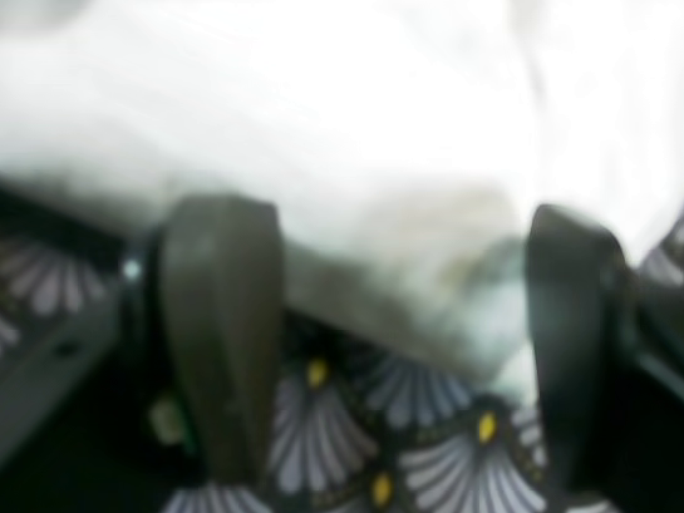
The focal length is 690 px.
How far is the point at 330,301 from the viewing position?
5.85 inches

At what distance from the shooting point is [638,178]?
0.15 m

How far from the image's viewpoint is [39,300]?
15.1 centimetres

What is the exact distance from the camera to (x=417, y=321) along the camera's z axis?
0.483 ft

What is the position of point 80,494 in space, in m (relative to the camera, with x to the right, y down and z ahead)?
(-0.028, 0.026, 0.076)

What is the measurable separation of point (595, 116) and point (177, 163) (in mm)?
95

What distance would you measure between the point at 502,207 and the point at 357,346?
1.76 inches

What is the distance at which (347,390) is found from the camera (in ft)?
0.50

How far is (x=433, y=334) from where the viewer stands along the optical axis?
0.15 meters

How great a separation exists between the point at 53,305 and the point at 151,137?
41 millimetres

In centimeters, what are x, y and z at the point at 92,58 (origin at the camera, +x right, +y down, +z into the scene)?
(-5.1, -4.1, 15.1)

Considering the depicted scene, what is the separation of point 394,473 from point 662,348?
0.279 feet

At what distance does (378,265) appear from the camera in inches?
5.80

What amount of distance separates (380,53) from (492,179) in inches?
1.47

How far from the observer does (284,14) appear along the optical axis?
15.5 cm

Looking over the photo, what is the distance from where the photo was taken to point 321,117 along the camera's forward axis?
15.1 cm

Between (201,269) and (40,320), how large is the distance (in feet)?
0.27

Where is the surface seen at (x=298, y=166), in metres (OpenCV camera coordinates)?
(-0.009, -0.019, 0.150)
